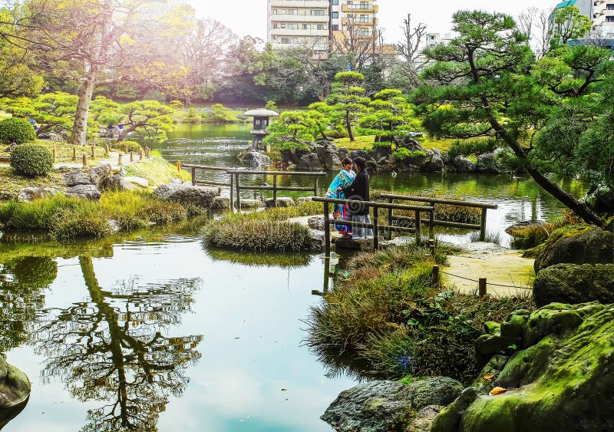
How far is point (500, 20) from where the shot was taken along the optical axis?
8.45 m

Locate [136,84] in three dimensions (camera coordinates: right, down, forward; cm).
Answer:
(-714, -552, 2712)

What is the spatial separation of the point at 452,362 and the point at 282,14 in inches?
2609

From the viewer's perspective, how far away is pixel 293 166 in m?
31.2

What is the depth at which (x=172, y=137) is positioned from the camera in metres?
44.9

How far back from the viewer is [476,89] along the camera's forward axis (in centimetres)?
834

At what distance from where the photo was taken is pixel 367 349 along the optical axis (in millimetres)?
6961

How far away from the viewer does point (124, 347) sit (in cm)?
741

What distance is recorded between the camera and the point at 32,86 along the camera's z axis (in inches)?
1077

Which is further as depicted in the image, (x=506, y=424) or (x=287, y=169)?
(x=287, y=169)

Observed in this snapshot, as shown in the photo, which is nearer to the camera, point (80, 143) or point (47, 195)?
point (47, 195)

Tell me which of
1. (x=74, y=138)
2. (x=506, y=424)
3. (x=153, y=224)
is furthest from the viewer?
(x=74, y=138)

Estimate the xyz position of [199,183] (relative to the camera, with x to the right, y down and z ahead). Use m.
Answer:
(-3.55, -1.06, 21.38)

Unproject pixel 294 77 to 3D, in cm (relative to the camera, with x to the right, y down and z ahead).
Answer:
(-101, -1102, 5175)

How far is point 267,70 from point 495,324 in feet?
166

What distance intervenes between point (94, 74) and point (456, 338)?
22.0m

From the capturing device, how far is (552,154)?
23.2ft

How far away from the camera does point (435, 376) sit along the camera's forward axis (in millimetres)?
6035

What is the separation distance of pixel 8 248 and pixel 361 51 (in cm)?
3686

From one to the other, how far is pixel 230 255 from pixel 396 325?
236 inches

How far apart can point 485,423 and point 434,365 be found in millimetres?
2022

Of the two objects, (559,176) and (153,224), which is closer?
(559,176)

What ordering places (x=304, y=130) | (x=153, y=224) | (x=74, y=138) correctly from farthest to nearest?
(x=304, y=130), (x=74, y=138), (x=153, y=224)
